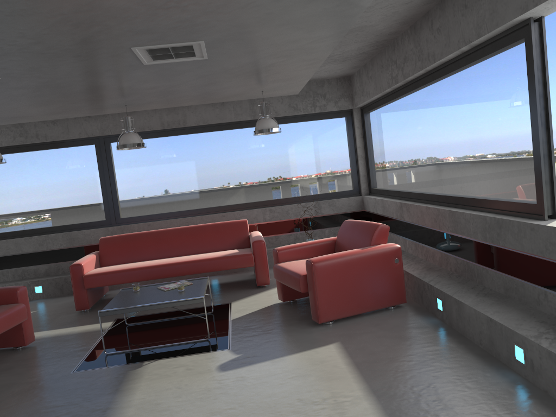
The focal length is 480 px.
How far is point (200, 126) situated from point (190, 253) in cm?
220

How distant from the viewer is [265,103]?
6.41 meters

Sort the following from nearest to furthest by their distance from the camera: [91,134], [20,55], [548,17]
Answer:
[20,55], [91,134], [548,17]

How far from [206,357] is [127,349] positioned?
954mm

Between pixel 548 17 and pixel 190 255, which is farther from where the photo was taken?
pixel 548 17

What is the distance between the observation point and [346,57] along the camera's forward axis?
660 cm

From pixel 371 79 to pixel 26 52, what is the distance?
4.76 meters

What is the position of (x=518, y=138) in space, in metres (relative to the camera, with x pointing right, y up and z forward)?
(1.97, 0.57, 3.94)

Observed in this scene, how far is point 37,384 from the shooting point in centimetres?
411

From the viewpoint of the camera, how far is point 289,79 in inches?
227

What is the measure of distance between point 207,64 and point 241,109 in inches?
135

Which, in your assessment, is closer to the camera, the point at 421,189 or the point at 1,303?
the point at 1,303

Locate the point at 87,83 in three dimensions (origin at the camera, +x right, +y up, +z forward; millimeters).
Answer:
(-1887, 1236, 4775)

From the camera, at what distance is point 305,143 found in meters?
8.26

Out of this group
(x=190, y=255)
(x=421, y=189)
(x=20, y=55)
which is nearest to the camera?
(x=20, y=55)

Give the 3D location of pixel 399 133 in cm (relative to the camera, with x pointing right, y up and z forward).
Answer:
(168, 103, 666)

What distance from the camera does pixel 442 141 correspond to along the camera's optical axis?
5356mm

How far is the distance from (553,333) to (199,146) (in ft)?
20.1

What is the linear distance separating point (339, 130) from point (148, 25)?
542 cm

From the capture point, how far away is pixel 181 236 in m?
7.20

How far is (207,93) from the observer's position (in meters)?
6.12

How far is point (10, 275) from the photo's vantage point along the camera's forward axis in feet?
25.6

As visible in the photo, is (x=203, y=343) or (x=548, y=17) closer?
(x=203, y=343)
